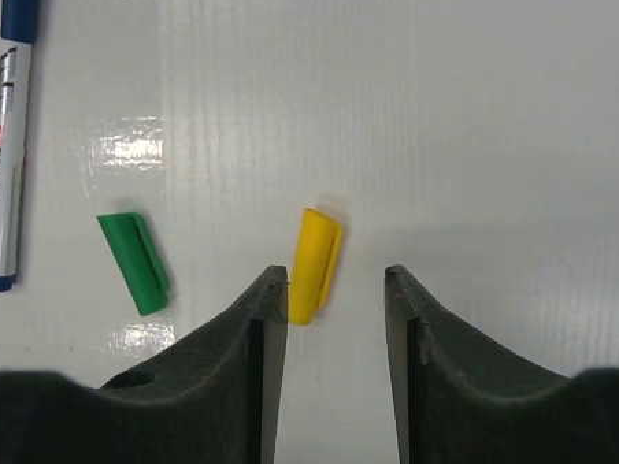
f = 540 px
### The green cap at <134, 262> and the spot at <196, 392>: which is further from the camera?
the green cap at <134, 262>

### Find the distance between the green cap at <134, 262> and the yellow cap at <314, 264>.
69 mm

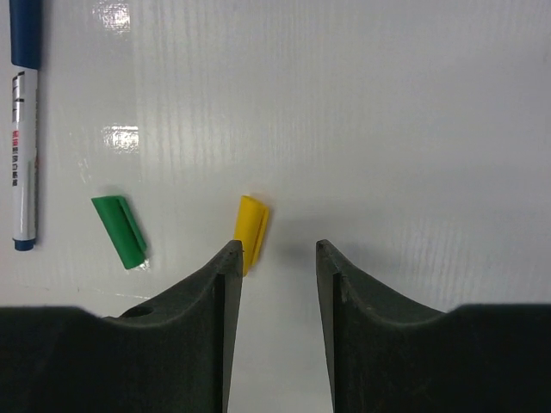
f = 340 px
### The spot at <305, 58> and the green cap at <121, 231>: which is further from the camera?
the green cap at <121, 231>

### Find the distance between the yellow cap at <251, 227> and the spot at <304, 73>.
75 mm

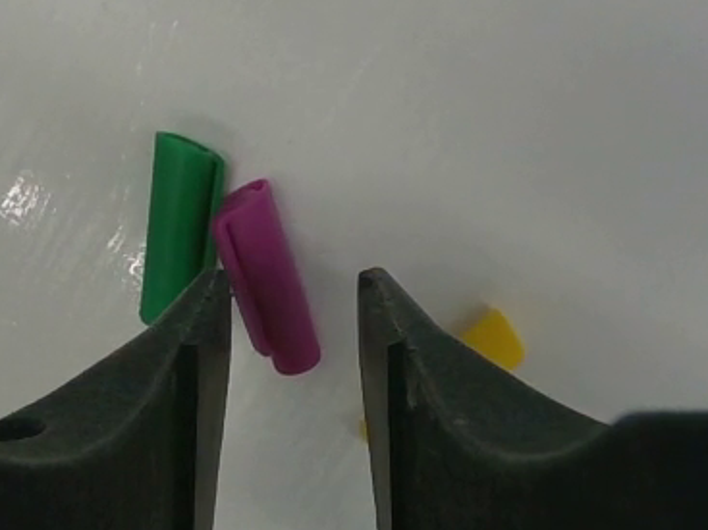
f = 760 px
### Find the distance between the green cap at <180, 222> and the spot at <550, 47>.
83 mm

